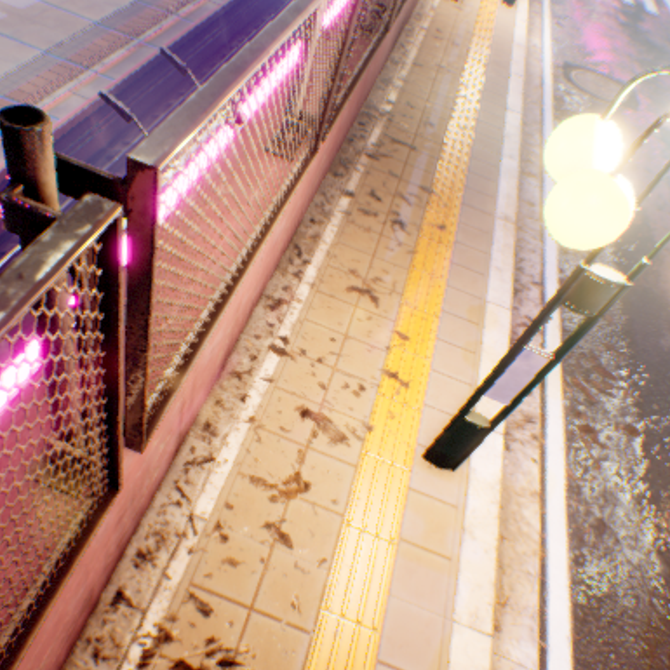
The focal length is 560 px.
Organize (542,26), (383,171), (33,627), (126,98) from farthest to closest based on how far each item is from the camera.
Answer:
(126,98) > (542,26) > (383,171) > (33,627)

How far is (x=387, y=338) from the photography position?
428 centimetres

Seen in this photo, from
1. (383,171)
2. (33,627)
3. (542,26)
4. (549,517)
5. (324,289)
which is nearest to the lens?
(33,627)

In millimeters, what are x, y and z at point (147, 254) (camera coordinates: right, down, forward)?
(-438, -184, 1268)

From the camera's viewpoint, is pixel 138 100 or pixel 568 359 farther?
pixel 138 100

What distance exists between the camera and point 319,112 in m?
3.33

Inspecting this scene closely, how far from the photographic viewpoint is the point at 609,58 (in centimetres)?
1156

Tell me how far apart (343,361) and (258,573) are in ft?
5.35

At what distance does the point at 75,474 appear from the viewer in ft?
6.11

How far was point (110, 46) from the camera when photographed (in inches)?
729

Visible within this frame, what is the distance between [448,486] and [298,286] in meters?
1.88

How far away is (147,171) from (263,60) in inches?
25.1

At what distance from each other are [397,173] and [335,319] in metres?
2.40

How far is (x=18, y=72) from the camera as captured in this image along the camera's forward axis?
16023 millimetres

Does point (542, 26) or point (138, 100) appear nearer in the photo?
point (542, 26)

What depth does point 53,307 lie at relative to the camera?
1.32m

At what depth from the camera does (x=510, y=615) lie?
3323mm

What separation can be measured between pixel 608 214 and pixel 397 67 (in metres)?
6.69

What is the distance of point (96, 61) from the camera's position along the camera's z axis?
17.6m

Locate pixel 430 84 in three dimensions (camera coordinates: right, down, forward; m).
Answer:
(1.26, -3.35, 7.74)

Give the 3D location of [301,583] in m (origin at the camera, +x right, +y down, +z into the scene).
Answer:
(-0.18, 1.31, 2.88)

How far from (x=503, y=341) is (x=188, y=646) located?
3.26m
